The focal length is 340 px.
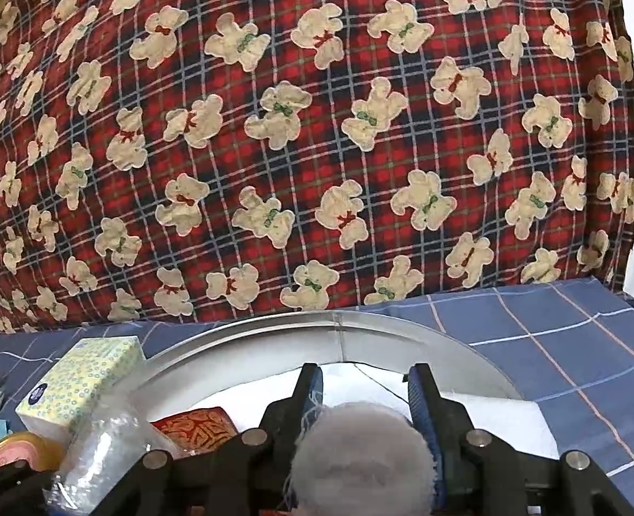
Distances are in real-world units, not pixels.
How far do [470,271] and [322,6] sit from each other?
0.365 meters

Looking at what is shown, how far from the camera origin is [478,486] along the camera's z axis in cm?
5.5

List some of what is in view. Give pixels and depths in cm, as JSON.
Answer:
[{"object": "tissue box", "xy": [81, 383], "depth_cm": 21.4}, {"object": "round basin", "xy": [261, 334], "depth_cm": 27.0}, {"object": "quilt", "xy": [272, 118], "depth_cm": 33.9}]

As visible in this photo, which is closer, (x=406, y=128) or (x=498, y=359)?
(x=498, y=359)

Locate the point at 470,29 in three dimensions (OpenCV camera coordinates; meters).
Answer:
(0.162, -0.269, 0.290)

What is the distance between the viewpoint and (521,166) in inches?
13.52

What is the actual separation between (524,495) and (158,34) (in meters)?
0.450

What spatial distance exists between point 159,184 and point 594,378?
0.488 meters

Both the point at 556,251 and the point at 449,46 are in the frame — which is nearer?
the point at 449,46

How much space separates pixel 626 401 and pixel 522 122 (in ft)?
1.076

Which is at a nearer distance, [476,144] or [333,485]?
[333,485]

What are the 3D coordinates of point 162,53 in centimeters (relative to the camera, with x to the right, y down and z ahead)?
(-18.1, -23.1, 30.0)

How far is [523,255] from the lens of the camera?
37.9cm

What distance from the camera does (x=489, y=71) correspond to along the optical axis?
0.300 metres

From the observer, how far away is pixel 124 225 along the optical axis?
372 mm

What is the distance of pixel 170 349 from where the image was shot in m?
0.234

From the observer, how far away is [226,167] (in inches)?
14.03

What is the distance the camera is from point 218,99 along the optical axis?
1.078ft
